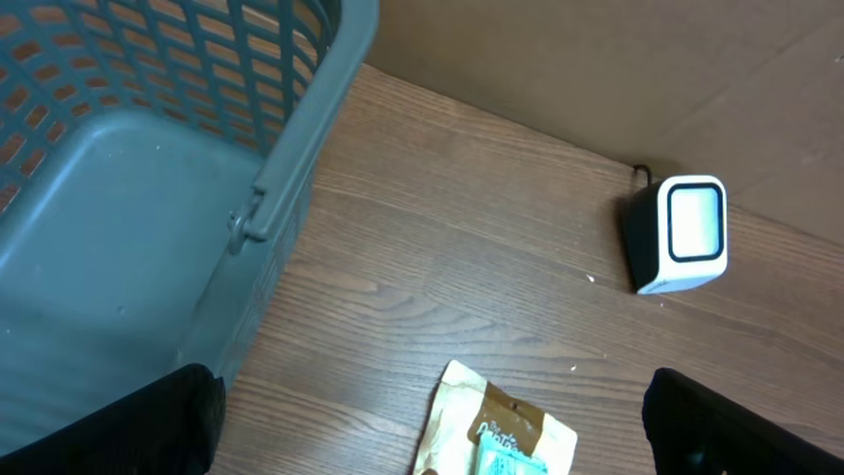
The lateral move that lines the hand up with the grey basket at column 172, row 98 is 23.0 centimetres to the left.
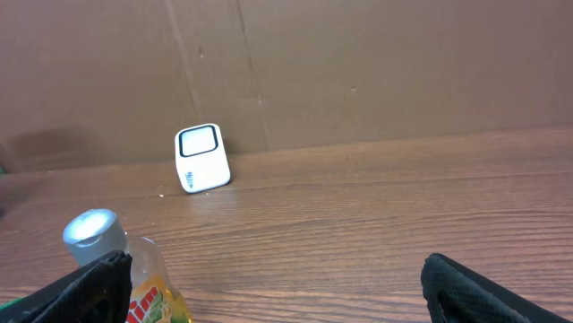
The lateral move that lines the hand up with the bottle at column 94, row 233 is 11.8 centimetres to the left.
